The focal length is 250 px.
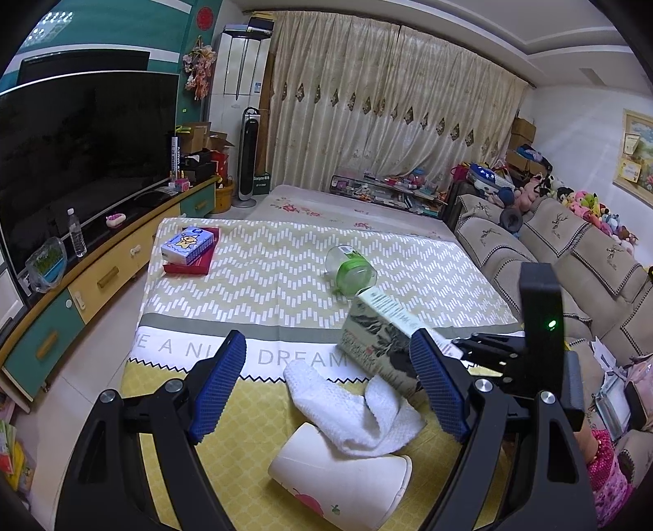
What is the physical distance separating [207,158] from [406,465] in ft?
7.229

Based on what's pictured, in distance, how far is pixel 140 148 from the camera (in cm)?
118.5

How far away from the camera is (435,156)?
8.314 ft

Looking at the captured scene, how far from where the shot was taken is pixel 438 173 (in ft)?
8.637

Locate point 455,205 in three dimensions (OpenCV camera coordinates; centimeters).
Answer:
(129.3, -59.9, 224.6)

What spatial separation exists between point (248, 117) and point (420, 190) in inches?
74.00

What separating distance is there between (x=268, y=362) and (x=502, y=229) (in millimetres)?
2193

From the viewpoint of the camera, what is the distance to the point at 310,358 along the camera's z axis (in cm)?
25.6

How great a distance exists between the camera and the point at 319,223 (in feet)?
5.995

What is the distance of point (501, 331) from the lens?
34.2 cm

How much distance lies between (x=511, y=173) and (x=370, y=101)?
1750 mm

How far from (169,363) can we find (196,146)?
1.967m

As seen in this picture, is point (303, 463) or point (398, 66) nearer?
point (303, 463)

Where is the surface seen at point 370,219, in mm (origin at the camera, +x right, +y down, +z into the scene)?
(363, -381, 2067)

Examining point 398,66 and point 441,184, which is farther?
point 441,184

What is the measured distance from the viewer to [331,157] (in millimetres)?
2665

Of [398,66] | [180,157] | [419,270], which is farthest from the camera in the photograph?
[398,66]

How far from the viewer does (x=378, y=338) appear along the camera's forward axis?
0.228m

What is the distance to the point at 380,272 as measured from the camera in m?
0.422

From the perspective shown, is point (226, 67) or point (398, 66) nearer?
point (226, 67)

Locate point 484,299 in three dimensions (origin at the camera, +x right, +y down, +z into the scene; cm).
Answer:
(30.2, 6.3, 41.2)

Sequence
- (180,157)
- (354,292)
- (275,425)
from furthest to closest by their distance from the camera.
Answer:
(180,157), (354,292), (275,425)

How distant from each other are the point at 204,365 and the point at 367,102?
2929mm
